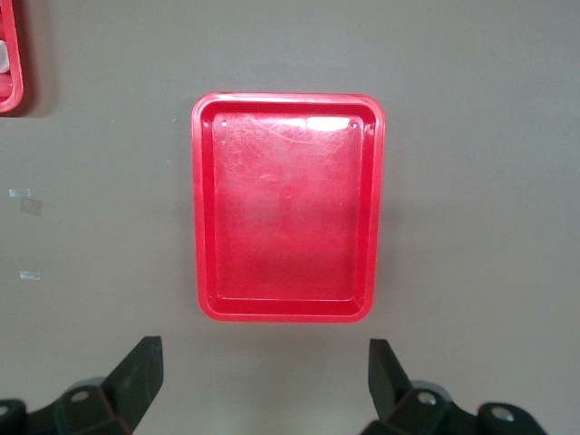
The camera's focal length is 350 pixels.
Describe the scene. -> A shiny red rectangular tray sits on a plain grey surface, with black gripper fingers at the lower left and lower right. Part of another red object holding something white shows at the top left corner. A few small bits of tape are stuck to the surface on the left.
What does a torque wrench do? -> It tightens a bolt or nut to a chosen torque.
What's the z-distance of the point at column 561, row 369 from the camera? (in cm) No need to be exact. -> 58
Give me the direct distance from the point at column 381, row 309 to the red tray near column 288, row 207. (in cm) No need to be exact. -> 22
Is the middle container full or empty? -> Empty
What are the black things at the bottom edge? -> Gripper fingers
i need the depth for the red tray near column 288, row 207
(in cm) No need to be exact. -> 53
